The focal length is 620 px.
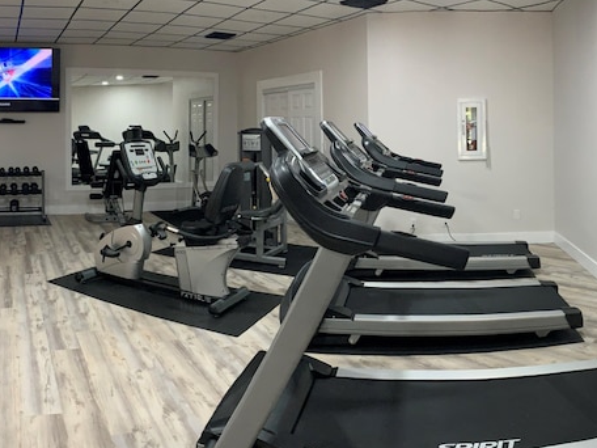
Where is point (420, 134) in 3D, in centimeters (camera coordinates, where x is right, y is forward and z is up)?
(131, 658, 96)

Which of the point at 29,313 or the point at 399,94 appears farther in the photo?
the point at 399,94

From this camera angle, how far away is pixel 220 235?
4.36 metres

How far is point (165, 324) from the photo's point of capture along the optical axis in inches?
158

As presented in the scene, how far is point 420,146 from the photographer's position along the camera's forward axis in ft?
21.6

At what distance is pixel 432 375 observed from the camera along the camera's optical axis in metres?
2.63

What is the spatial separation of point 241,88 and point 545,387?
770 centimetres

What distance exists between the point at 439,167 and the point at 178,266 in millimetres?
2090

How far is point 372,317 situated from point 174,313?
144cm

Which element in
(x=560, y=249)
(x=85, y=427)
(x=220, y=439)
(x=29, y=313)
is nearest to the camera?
(x=220, y=439)

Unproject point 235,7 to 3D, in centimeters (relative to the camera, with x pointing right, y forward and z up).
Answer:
(-64, 627, 218)

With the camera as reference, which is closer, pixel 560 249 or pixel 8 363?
pixel 8 363

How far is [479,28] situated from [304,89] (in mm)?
2307

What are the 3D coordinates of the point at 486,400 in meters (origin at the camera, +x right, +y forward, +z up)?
(0.74, 2.41, -0.70)

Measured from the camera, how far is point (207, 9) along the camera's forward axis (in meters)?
6.42

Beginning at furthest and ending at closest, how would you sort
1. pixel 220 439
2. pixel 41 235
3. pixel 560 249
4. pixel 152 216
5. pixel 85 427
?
1. pixel 152 216
2. pixel 41 235
3. pixel 560 249
4. pixel 85 427
5. pixel 220 439

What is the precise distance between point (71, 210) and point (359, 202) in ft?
23.2

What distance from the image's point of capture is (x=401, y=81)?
6.53 m

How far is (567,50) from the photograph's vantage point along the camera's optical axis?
5924mm

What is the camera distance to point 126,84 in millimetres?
13457

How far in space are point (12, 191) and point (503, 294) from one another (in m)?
7.21

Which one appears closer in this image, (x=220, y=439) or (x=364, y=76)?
(x=220, y=439)

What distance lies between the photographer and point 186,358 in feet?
11.3
